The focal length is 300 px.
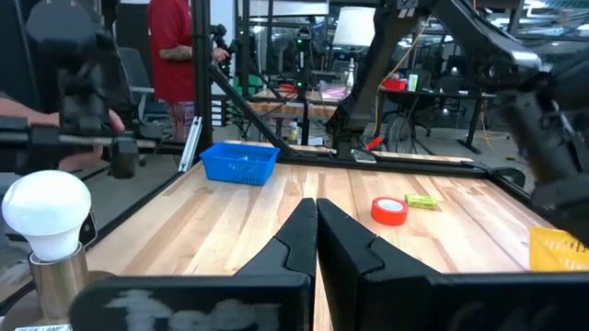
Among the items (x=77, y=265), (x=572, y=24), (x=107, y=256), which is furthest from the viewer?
(x=572, y=24)

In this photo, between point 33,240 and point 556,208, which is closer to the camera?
point 33,240

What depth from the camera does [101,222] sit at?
1.567 ft

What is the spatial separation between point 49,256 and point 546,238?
0.562m

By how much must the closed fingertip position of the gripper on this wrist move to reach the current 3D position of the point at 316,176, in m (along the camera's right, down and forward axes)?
(0.042, 0.006, 0.592)

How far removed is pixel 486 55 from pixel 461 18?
75mm

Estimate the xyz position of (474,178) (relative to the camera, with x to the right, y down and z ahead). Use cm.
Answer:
(44.5, 3.3, 73.2)

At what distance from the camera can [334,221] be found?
0.085 m

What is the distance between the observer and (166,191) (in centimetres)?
58.1

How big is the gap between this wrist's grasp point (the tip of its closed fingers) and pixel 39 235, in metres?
0.251

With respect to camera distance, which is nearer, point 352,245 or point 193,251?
point 352,245

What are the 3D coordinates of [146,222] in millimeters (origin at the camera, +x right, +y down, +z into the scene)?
(-232, 89, 469)

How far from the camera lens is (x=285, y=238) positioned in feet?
0.241

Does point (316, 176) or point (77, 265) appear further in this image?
point (316, 176)

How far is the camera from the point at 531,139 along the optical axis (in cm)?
32.8

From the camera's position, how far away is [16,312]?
0.879ft

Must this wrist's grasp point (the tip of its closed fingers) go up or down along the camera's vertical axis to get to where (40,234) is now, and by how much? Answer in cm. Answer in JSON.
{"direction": "down", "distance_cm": 3.6}

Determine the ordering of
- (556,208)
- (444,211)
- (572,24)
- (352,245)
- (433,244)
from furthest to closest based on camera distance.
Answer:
(572,24)
(444,211)
(433,244)
(556,208)
(352,245)

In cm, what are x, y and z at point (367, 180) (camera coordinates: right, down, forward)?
(16.9, 3.5, 68.5)

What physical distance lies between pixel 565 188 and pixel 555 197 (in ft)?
0.040

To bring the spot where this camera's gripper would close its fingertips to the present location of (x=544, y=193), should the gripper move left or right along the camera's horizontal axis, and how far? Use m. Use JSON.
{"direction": "right", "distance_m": 0.251}

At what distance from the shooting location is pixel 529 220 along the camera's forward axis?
0.538 meters

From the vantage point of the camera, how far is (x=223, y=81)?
72.9 centimetres

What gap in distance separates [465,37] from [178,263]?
0.502 metres

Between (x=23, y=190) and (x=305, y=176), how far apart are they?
1.725 feet

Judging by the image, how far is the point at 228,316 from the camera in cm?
3.4

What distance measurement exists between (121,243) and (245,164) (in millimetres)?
273
